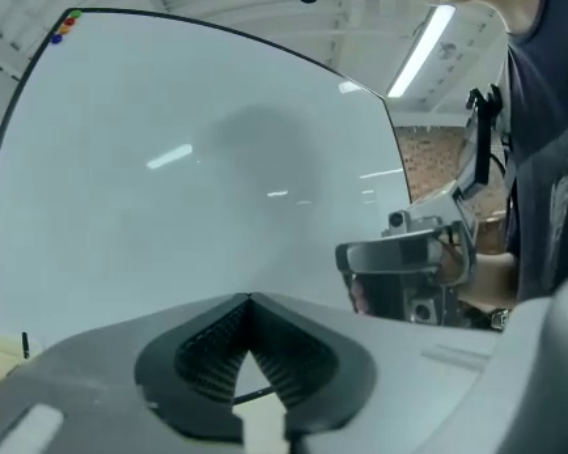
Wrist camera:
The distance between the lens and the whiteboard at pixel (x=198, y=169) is 0.308 metres.
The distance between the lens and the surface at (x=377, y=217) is 0.599 metres.
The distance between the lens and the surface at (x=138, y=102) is 0.244 metres.
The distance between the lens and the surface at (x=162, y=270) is 0.269 metres.
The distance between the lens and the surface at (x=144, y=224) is 0.255 metres.
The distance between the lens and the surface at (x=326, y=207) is 0.475 metres.
